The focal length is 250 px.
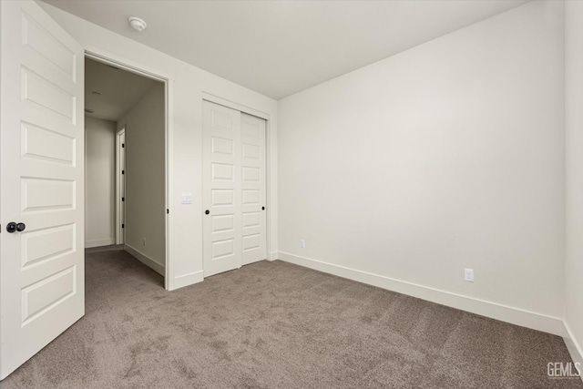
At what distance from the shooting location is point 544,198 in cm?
203

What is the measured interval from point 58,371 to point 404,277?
306cm

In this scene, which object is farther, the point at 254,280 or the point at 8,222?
the point at 254,280

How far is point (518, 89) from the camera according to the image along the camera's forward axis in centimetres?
212

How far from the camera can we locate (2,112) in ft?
5.04

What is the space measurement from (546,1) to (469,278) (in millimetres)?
2445

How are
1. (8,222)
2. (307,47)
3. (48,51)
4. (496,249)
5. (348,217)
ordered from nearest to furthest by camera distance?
1. (8,222)
2. (48,51)
3. (496,249)
4. (307,47)
5. (348,217)

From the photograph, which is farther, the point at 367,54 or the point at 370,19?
the point at 367,54

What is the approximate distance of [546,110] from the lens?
79.2 inches

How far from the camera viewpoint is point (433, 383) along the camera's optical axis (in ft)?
4.83

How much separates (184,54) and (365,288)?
3.54 metres

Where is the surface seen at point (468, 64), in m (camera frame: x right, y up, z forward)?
(1.72, 1.26, 2.38)

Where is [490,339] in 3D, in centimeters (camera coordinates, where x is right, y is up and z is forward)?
(156, -114, 192)

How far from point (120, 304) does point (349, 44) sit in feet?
12.0

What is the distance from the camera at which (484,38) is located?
2.29 meters

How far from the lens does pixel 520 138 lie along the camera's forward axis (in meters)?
2.12

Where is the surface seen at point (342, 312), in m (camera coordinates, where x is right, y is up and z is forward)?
(0.49, -1.14, 2.35)

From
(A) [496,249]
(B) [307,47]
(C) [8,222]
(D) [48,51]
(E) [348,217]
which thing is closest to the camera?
(C) [8,222]

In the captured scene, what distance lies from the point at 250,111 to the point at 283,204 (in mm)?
1612

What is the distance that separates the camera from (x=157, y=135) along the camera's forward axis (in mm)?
3662

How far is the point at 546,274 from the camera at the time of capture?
203cm

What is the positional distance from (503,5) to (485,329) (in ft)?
9.08

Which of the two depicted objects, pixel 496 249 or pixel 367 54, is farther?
pixel 367 54
